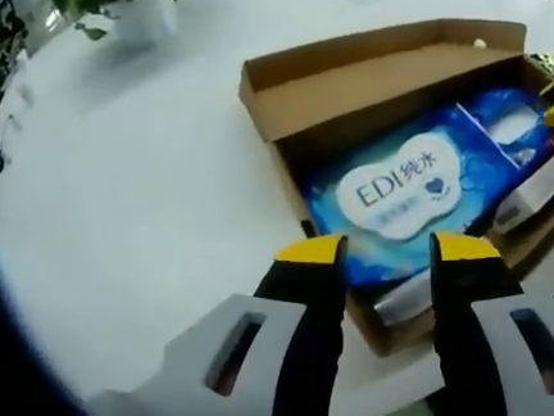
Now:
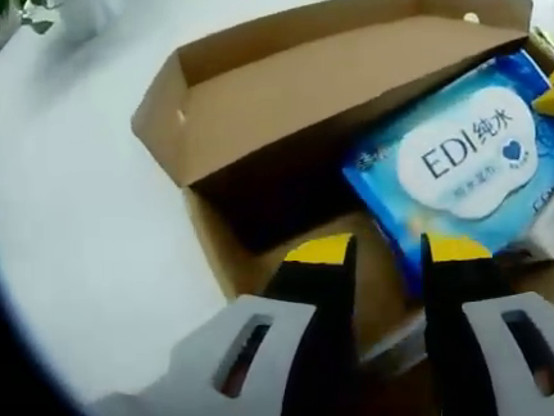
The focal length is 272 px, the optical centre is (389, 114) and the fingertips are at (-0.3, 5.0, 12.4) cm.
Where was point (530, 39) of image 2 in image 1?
[525, 60]
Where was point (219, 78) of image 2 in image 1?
[280, 87]
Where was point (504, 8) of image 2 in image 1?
[506, 34]
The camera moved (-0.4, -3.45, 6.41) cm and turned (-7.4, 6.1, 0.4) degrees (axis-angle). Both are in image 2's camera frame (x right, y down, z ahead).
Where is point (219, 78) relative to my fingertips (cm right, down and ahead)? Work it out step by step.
Match in image 1: (280, 87)
Lens distortion: too large to triangulate
Estimated depth ≈ 20.6 cm
Right of the camera ≈ -15.1 cm
Down from the camera ≈ -3.2 cm
From the fingertips = (right, down, depth) - fingertips = (-15.1, -3.2, 20.6) - (-0.3, 5.0, 12.4) = (-14.8, -8.2, 8.2) cm
Between the fingers? no
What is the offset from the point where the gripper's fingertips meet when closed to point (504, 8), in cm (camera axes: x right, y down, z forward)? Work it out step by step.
Match in image 1: (506, 34)
Lens distortion: large, but it mostly cancels out here
With the camera's turn undone = (506, 34) rotated by (7.4, -6.1, -0.4) degrees = (477, -3)
Parallax in x = 477 - 504 = -27 px
Pixels from centre = 477 - 389 = 88 px
Depth = (focal length × move right - pixels from centre × move ahead) / parallax = (272 × (-0.4) - 88 × 6.41) / (-27) = (-108.8 - 564.08) / (-27) = -672.88 / (-27) = 24.9 cm
Right of the camera ≈ 12.0 cm
Down from the camera ≈ -11.1 cm
From the fingertips = (right, down, depth) - fingertips = (12.0, -11.1, 24.9) - (-0.3, 5.0, 12.4) = (12.3, -16.1, 12.5) cm
Between the fingers? no
